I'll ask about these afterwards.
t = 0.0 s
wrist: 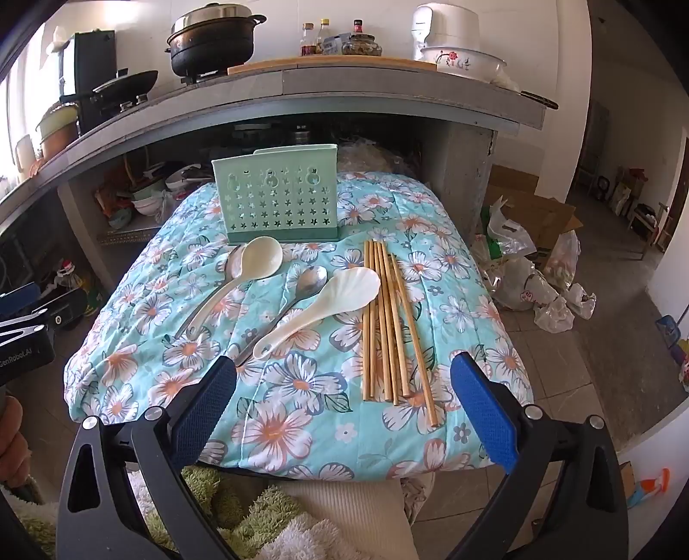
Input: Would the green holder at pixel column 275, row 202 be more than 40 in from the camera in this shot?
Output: no
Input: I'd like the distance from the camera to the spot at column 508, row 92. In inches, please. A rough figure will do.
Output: 15 in
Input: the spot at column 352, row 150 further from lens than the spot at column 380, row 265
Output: yes
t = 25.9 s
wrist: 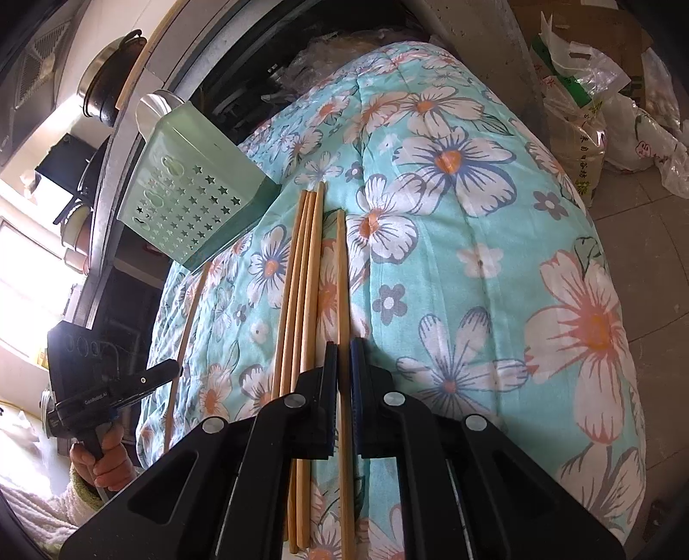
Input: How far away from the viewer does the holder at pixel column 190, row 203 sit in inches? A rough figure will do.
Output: 9 in
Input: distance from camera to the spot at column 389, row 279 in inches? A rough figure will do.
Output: 5 in
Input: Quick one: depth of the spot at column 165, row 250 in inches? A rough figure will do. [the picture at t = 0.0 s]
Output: 16 in
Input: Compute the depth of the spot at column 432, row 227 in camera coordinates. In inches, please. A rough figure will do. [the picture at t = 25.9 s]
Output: 4 in
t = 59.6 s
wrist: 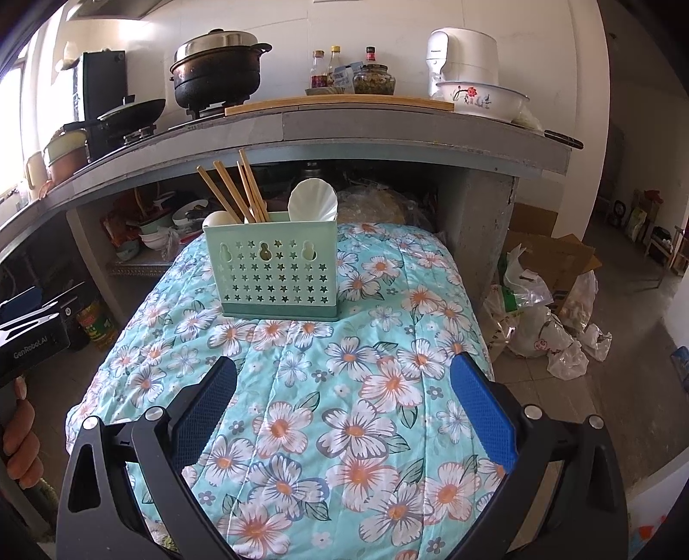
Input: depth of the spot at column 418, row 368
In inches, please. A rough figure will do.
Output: 12 in
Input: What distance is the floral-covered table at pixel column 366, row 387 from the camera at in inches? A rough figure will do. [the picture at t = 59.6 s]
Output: 11 in
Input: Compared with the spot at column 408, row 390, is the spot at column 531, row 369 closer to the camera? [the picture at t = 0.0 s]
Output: no
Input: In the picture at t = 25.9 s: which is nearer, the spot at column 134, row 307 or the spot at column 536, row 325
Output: the spot at column 536, row 325
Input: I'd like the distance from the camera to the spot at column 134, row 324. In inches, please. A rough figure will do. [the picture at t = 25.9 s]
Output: 50 in
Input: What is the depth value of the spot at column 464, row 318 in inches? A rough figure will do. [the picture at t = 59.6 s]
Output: 14 in
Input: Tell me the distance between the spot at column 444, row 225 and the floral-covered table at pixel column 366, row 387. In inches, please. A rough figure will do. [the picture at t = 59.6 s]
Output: 22 in
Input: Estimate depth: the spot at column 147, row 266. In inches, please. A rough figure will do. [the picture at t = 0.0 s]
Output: 14 in
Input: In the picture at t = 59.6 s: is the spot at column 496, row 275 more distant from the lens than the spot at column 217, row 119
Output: yes
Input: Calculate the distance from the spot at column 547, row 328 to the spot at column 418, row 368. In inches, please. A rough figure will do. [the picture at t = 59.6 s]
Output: 32 in
